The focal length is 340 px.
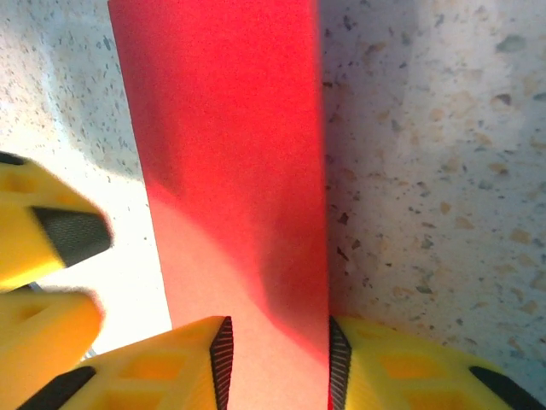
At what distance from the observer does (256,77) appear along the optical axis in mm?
79

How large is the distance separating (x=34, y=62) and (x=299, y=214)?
16.2 cm

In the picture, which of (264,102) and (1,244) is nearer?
(264,102)

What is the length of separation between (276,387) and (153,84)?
11.2 cm

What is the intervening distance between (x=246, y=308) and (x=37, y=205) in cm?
7.4

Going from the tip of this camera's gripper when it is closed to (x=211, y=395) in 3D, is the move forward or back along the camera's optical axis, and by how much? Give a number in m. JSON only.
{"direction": "back", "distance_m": 0.025}

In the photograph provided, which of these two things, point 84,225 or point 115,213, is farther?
point 115,213

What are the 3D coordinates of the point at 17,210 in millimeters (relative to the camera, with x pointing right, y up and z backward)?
(-78, -1, -101)

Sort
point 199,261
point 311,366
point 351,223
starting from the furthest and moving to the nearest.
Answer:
point 199,261 > point 311,366 > point 351,223

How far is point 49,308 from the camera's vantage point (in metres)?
0.08

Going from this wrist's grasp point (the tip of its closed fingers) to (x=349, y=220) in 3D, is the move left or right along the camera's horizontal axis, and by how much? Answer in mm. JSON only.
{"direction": "right", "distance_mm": 17}

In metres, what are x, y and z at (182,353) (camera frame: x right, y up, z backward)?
(-0.019, -0.030, -0.069)

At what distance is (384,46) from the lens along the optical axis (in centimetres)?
6.3

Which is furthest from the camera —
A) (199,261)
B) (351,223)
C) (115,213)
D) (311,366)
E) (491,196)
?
(115,213)

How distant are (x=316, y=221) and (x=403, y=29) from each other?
0.146ft

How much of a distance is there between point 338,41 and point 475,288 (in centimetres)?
5.8

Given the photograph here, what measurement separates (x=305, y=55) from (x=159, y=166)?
0.242 feet

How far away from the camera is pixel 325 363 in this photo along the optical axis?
0.10 m

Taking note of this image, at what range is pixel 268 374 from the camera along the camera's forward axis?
0.12 meters

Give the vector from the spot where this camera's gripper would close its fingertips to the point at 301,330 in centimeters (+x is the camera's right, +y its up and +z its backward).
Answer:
(0.7, -0.2, -0.6)

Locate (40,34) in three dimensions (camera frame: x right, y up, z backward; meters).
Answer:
(-0.104, 0.077, -0.147)

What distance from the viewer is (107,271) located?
0.20 m

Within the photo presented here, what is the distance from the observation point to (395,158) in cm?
7.0

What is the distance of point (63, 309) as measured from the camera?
80 mm

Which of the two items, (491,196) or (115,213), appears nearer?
(491,196)

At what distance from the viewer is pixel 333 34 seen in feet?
0.23

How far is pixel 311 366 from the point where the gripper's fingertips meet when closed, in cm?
2.1
